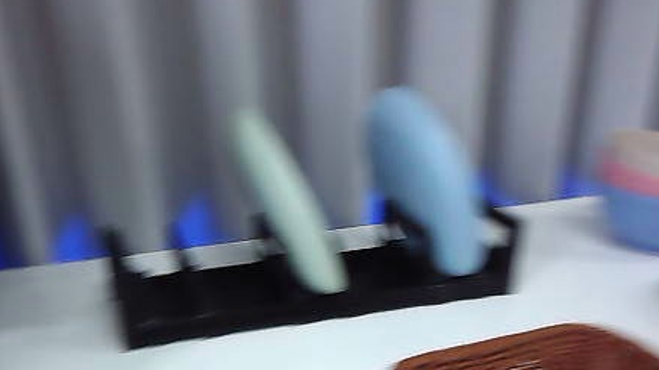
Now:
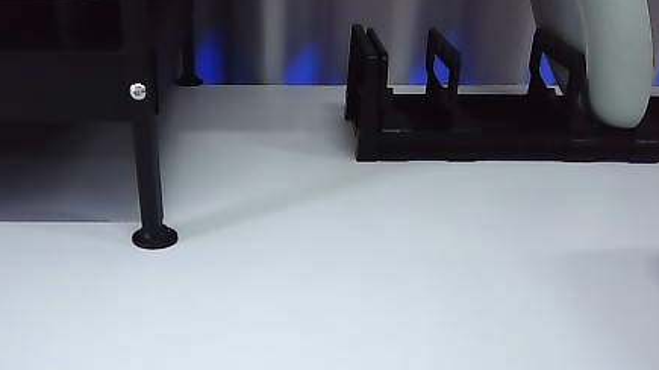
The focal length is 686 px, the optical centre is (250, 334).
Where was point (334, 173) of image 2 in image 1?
[105, 365]
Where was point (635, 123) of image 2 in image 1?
[335, 290]
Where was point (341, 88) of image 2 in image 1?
[107, 262]
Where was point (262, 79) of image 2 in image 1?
[32, 261]
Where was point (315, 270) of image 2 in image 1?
out of view
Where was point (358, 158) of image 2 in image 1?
[127, 346]
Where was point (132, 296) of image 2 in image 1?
out of view
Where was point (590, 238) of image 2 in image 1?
out of view
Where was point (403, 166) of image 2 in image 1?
[164, 349]
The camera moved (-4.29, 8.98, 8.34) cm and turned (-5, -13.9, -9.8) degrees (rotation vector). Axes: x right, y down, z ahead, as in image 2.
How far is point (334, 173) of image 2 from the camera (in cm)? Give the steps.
Same point in image 1: (105, 365)
Lens distortion: small
Corrected for the turn = (105, 365) rotated by (5, 13.9, 9.8) degrees = (275, 295)
Shift in y = 295 - 173 = 122 px
Pixels from centre = 295 - 334 = -39 px
Depth = (focal length * move down - pixels from centre * move ahead) / shift = (686 * 8.98 - (-39) * 8.34) / 122 = (6160.28 - (-325.26)) / 122 = 6485.54 / 122 = 53.2 cm
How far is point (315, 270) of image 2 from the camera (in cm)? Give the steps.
Same point in image 1: out of view, so can't triangulate
Depth by eye ~ 40.9 cm
